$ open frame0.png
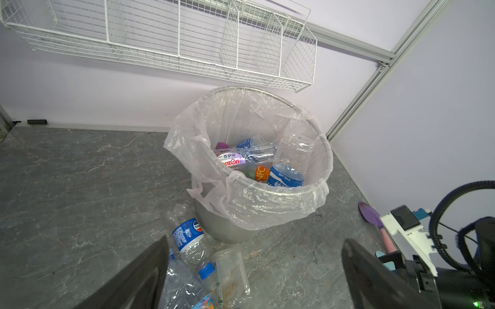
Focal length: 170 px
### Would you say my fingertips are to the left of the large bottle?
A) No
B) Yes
B)

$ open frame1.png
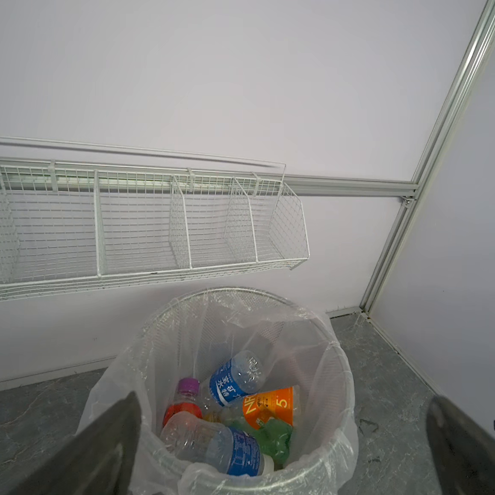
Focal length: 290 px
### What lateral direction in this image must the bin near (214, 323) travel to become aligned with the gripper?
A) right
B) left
A)

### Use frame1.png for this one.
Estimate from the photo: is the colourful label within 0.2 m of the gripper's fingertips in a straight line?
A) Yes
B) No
B)

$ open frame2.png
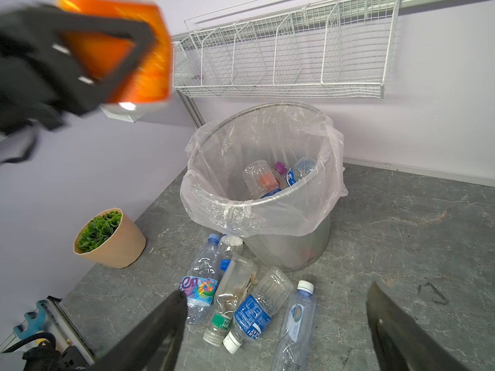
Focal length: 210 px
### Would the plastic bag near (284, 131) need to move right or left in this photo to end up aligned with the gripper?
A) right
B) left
B)

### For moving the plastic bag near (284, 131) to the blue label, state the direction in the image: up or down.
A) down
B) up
A)

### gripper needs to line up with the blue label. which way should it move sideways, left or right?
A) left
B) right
A)

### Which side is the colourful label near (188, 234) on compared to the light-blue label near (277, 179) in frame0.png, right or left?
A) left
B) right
A)

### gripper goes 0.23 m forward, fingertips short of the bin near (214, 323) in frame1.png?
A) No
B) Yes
B)

